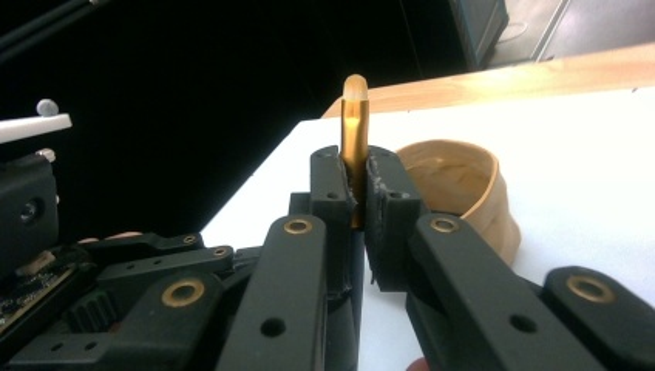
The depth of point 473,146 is 18.5 centimetres.
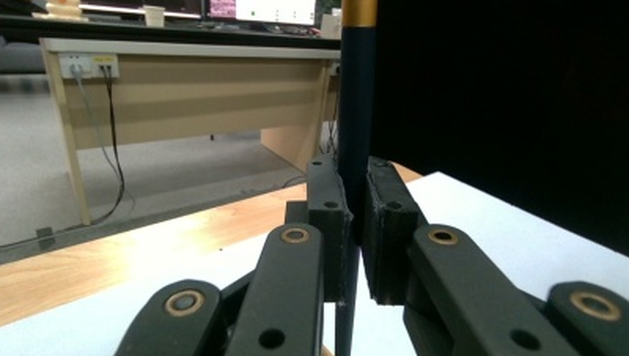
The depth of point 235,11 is 178.1 centimetres.
